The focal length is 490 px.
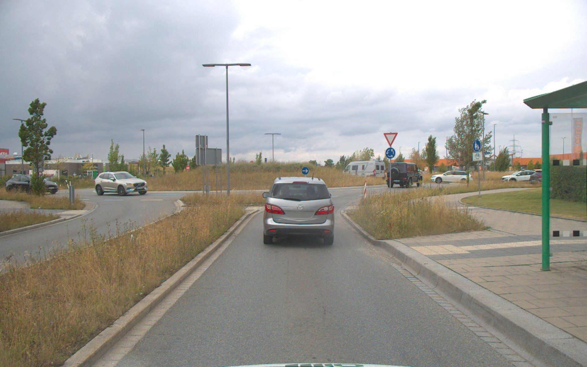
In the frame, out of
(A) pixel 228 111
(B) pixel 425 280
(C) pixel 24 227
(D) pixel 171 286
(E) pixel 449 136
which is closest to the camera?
(D) pixel 171 286

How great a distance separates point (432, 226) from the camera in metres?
12.8

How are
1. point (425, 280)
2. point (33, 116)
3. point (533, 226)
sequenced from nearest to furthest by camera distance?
point (425, 280) → point (533, 226) → point (33, 116)

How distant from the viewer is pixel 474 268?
7.49 m

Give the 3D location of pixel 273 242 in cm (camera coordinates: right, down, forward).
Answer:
(-59, 139, 1155)

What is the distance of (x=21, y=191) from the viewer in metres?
35.2

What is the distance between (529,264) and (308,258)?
4.10 metres

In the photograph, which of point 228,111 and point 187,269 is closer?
point 187,269

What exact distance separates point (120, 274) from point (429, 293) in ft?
14.7

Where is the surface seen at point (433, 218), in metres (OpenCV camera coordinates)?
(3.56, 0.95, 13.01)

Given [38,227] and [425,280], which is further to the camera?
[38,227]

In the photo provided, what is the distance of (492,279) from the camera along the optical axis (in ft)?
21.8

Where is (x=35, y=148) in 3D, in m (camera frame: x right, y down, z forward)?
(-16.33, -1.90, 30.72)

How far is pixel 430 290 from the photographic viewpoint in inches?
281

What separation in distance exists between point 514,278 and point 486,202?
15.8 metres

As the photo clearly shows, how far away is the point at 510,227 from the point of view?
1267cm

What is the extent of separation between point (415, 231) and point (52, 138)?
26.8 meters

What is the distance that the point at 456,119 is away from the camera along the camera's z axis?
73.9 metres

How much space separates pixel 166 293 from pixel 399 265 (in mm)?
4572

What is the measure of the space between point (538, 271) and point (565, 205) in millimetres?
13238

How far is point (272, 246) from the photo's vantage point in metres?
11.5

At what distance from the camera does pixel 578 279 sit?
645 centimetres

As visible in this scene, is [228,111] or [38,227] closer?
[38,227]
